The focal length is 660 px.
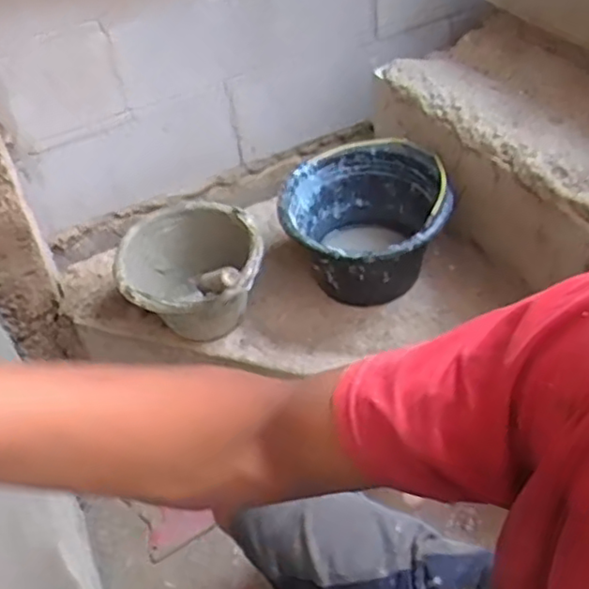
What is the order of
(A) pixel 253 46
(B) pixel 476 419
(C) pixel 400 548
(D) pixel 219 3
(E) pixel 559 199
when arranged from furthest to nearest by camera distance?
1. (A) pixel 253 46
2. (D) pixel 219 3
3. (E) pixel 559 199
4. (C) pixel 400 548
5. (B) pixel 476 419

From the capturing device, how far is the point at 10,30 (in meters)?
1.162

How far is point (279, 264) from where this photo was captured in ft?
4.290

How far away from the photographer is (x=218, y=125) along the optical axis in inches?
58.10

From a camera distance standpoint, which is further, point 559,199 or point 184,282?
point 184,282

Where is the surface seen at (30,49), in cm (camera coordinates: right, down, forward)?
(-47.5, -44.2, 119.4)

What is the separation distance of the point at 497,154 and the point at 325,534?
2.236 ft

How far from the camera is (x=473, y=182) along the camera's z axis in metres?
1.151

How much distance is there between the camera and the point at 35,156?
1308 millimetres

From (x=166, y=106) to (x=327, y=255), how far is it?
1.788 feet

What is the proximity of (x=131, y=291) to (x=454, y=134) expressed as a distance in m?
0.614

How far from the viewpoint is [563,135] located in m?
1.054

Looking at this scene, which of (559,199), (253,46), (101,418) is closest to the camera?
(101,418)

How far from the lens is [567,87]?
3.591ft

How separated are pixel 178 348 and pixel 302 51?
76.4 centimetres

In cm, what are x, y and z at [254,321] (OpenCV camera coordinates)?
(-7.4, 4.9, 123.2)

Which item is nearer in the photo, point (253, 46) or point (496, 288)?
point (496, 288)

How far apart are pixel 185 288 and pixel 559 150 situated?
2.295ft

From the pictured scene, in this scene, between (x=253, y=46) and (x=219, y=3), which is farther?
(x=253, y=46)

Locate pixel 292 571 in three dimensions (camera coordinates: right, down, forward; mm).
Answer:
(-2, 282, 683)

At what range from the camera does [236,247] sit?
1243mm

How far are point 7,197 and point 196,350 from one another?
0.408m

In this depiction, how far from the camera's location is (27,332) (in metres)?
1.281
